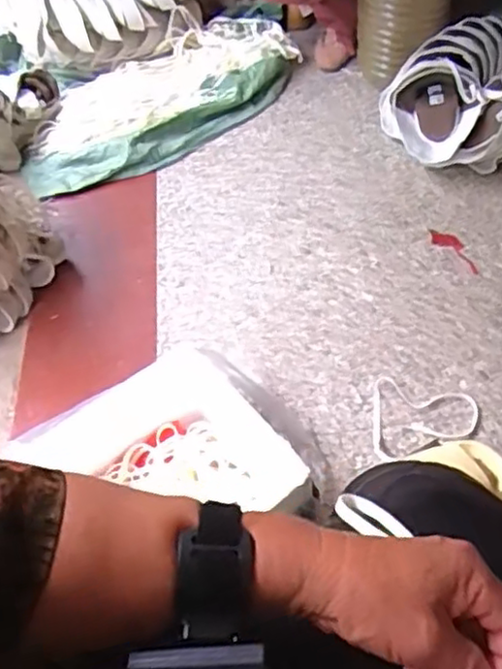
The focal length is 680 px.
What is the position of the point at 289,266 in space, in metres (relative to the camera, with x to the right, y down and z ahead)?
(0.068, -0.121, 1.184)

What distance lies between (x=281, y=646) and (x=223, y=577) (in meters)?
0.083

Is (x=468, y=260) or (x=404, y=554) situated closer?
(x=404, y=554)

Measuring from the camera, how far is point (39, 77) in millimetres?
1539

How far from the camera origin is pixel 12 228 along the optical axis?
1090 mm

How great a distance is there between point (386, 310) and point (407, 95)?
499mm

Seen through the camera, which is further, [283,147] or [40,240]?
[283,147]

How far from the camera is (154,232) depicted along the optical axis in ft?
4.226

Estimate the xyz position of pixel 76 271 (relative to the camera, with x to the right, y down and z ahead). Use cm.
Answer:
(-31.6, -11.4, 124.3)

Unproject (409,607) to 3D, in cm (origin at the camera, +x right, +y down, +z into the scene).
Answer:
(7.5, 12.8, 32.1)

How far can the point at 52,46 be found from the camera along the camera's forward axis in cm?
158.3

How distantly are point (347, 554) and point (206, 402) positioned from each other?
2.001ft

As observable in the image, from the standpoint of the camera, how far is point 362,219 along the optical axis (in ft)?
4.061

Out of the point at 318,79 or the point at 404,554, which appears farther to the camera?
the point at 318,79

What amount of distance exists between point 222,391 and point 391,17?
0.877 meters

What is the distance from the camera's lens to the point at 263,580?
0.334m

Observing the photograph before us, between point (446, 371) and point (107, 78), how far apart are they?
107.1cm

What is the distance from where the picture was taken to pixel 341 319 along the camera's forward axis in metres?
1.103

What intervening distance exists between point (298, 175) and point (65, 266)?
0.476 metres

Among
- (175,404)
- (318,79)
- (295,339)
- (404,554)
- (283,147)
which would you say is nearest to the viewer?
(404,554)

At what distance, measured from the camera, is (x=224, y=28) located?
1527 mm

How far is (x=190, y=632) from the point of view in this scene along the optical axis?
0.341 metres

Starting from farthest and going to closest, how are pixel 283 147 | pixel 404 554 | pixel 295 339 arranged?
pixel 283 147
pixel 295 339
pixel 404 554
